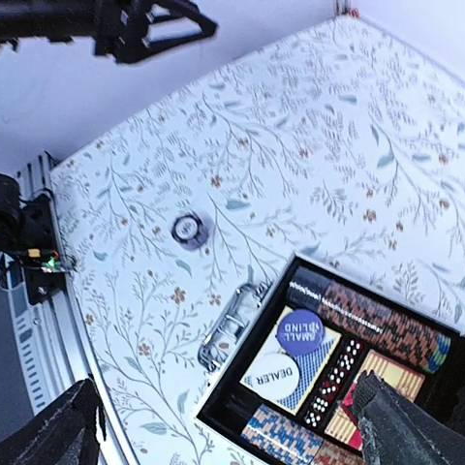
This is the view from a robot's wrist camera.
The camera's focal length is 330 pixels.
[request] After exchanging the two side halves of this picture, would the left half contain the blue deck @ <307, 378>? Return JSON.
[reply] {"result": "yes"}
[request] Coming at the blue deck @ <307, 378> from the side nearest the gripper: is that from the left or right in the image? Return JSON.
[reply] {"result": "left"}
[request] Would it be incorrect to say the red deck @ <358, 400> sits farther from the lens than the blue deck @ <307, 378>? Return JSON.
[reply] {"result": "yes"}
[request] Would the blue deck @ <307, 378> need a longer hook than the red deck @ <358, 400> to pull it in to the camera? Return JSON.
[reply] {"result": "yes"}
